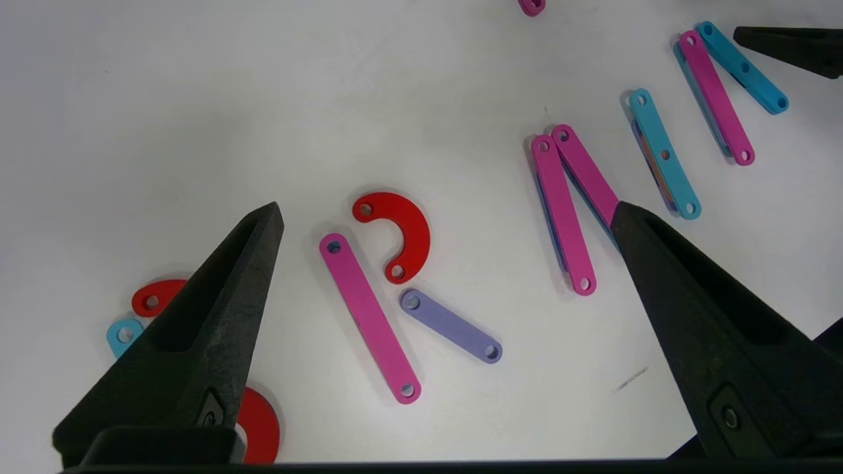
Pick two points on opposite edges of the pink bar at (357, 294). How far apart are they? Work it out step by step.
True span ≈ 13.1 cm
Edge pixels: (327, 235), (412, 401)
Span in the image = sqrt((412 - 327)^2 + (401 - 235)^2) = 186 px
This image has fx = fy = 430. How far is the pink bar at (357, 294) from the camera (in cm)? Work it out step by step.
Depth = focal length * true span / span in the image = 430 * 13.1 / 186 = 30.3 cm
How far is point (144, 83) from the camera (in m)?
0.284
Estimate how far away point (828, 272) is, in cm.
39.8
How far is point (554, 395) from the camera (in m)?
0.331
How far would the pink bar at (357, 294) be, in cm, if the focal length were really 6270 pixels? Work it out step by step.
Depth = focal length * true span / span in the image = 6270 * 13.1 / 186 = 441.6 cm
